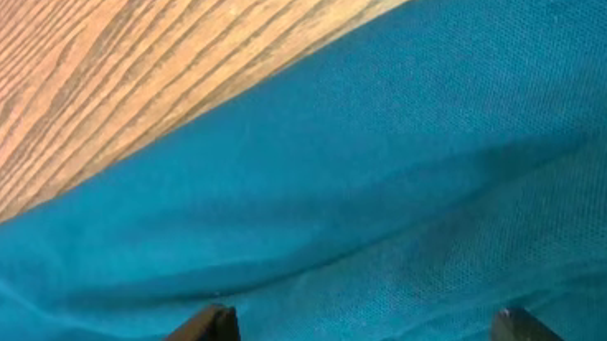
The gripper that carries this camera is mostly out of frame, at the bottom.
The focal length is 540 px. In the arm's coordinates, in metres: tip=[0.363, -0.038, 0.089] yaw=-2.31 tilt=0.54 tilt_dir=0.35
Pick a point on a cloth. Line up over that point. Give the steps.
Cloth: at (584, 147)
Spot straight below the gripper: (491, 202)
Error right in the image ≈ 0.026 m
Error up in the image ≈ 0.020 m
Image right, in the arm's axes = (cos(yaw), sin(yaw)) = (cos(-2.31), sin(-2.31)) = (-0.674, -0.739)
Image up, in the arm's axes = (-sin(yaw), cos(yaw)) = (0.739, -0.674)
Move = error right * image right + error up * image up = 0.026 * (-0.674, -0.739) + 0.020 * (0.739, -0.674) = (-0.003, -0.033) m
Goal = tip + move = (0.363, -0.038) + (-0.003, -0.033) = (0.360, -0.071) m
Length of the move = sqrt((-0.003)^2 + (-0.033)^2) = 0.033 m
Lined up already (within 0.02 m)? 0.033 >= 0.02, so no
